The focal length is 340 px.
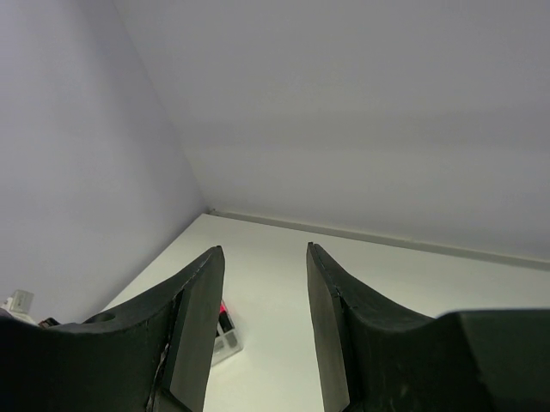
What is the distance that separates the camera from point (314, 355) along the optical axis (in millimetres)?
580

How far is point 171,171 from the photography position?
944mm

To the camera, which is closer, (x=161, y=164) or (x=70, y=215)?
(x=70, y=215)

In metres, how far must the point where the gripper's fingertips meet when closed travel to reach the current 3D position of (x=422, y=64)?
0.51

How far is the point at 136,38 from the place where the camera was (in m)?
0.80

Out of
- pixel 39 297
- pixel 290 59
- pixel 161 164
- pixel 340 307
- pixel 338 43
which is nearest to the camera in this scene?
pixel 340 307

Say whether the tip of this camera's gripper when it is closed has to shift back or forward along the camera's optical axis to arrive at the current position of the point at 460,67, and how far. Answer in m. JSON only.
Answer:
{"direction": "forward", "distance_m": 0.360}

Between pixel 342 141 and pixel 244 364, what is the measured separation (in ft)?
1.52

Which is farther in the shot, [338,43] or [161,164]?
[161,164]

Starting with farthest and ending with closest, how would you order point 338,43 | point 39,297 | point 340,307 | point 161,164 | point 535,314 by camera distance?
point 161,164 → point 39,297 → point 338,43 → point 340,307 → point 535,314

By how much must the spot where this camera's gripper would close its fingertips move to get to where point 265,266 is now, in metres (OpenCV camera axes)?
(-0.021, 0.115, 0.639)

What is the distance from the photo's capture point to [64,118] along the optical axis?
0.70 meters

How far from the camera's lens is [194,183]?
3.346 feet

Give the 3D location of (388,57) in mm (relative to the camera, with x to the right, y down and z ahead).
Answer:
(183, -248, 551)

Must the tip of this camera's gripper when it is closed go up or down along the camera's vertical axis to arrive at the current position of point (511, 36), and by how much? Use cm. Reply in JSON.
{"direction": "up", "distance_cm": 25.4}

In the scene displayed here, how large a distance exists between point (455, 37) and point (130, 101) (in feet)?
2.28

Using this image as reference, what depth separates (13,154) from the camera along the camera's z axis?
0.63 meters

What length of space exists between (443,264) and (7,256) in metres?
0.85

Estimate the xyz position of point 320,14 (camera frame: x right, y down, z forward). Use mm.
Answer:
(73, -326, 564)

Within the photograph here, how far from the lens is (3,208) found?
63.1cm

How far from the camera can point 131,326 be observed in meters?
0.06

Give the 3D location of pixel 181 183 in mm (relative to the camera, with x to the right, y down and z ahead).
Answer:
(-273, -73, 979)

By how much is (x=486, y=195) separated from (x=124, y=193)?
2.583ft

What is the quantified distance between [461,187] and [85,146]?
0.78 meters

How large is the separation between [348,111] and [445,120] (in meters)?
0.17

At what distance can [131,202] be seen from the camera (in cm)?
85.3

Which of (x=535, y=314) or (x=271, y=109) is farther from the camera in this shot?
(x=271, y=109)
